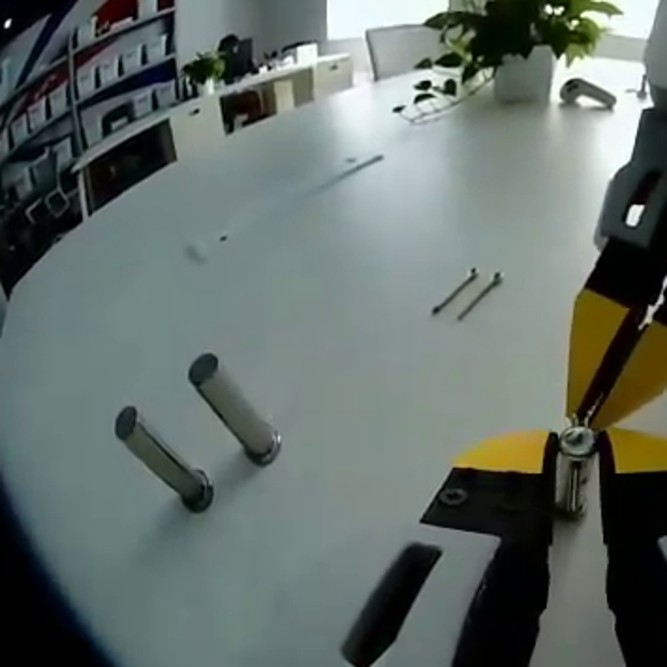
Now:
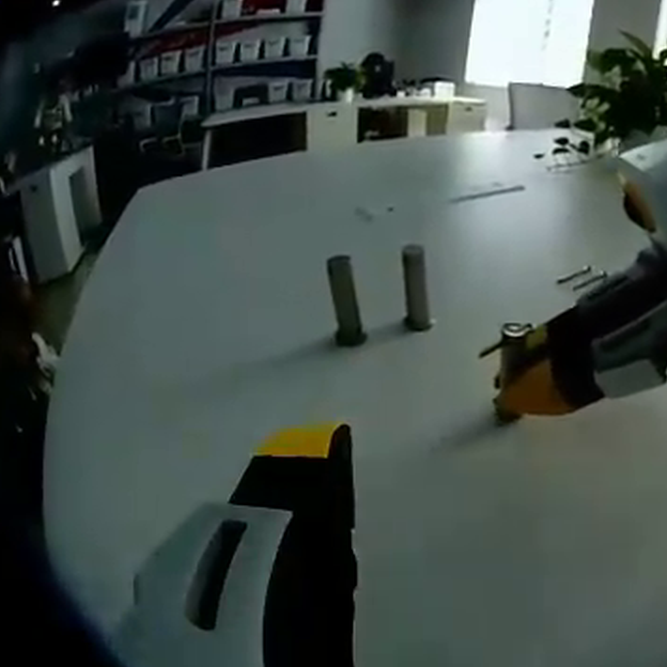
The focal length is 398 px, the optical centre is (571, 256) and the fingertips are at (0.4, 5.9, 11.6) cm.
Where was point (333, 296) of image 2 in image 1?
[143, 459]
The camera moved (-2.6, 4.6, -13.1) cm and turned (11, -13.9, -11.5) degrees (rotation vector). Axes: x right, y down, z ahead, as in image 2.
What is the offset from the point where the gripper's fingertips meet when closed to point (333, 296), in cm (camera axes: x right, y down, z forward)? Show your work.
Match in image 1: (143, 459)
Lens distortion: too large to triangulate
Depth by eye ≈ 24.2 cm
Right of the camera ≈ -16.6 cm
Down from the camera ≈ 2.8 cm
From the fingertips = (right, down, depth) - fingertips = (-16.6, 2.8, 24.2) - (0.4, 5.9, 11.6) = (-17.0, -3.1, 12.6) cm
Between the fingers? no
